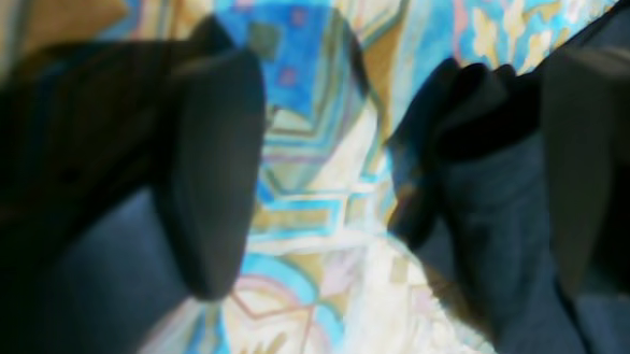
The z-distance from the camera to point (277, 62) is 12.6 centimeters.
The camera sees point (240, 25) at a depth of 11.9 centimeters.
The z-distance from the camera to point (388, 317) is 16.6 centimeters.
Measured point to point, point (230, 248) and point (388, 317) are 7.9 centimeters apart.
